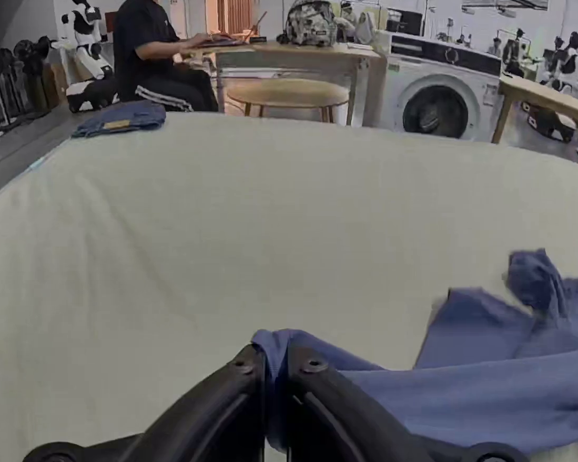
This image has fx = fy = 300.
<question>Need the closer of pixel x=463, y=328 and pixel x=79, y=347 to the camera.</question>
<answer>pixel x=79, y=347</answer>
<question>Between pixel x=333, y=106 and pixel x=213, y=353, what's closest to the camera?</question>
<answer>pixel x=213, y=353</answer>
<question>I want to know how far pixel x=285, y=274 is from pixel x=333, y=106. (Unit: centimetres)</question>
<answer>134.3</answer>
<question>Say whether pixel x=285, y=274 is located less than 30cm from the camera that shot this. Answer yes or no.</question>
<answer>no</answer>
<question>How far does pixel x=79, y=347 sit from pixel x=463, y=328? (Unit: centimetres)</question>
<answer>45.5</answer>
<question>Depth to pixel x=456, y=80, please. (Unit: centimetres)</question>
<answer>114.5</answer>
